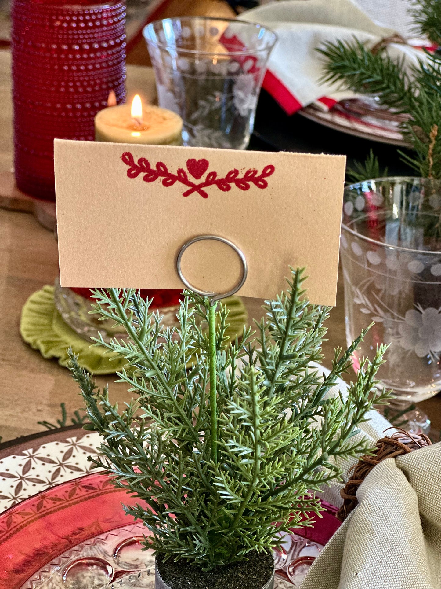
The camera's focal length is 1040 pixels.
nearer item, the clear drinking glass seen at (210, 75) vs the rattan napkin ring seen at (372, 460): The rattan napkin ring.
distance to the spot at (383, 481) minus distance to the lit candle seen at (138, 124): -17 centimetres.
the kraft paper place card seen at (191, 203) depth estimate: 33 centimetres.
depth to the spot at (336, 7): 81 centimetres.
